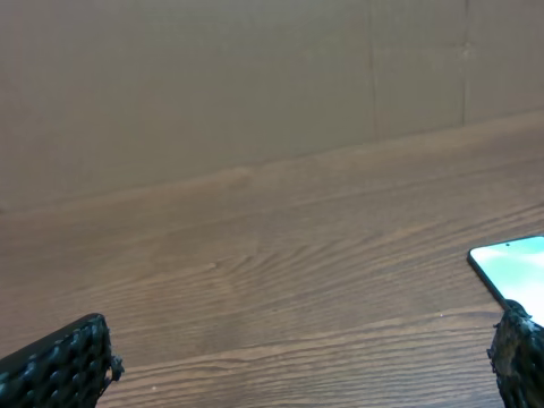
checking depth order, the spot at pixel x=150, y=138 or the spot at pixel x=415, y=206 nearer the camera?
The spot at pixel x=415, y=206.
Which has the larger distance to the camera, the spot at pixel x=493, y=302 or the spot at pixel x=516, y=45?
The spot at pixel x=516, y=45.
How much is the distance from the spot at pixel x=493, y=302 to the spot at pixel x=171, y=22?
513 mm.
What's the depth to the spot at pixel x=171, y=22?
516 mm.
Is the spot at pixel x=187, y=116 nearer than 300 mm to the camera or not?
Nope.
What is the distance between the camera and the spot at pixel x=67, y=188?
632 mm.
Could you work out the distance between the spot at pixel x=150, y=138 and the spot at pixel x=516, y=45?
584 mm.
